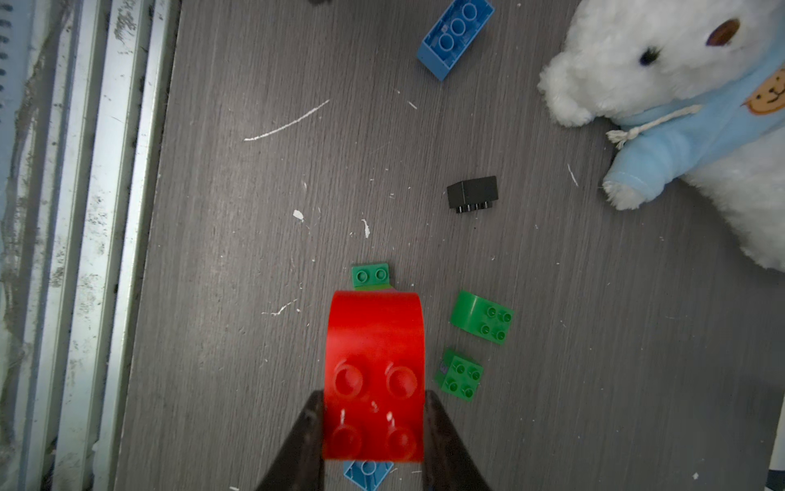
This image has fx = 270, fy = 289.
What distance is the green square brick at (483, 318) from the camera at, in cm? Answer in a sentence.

The z-distance from the camera to the green square brick at (483, 318) is 24.9 cm.

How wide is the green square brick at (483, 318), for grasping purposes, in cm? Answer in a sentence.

The width across the green square brick at (483, 318) works out to 3.1 cm.

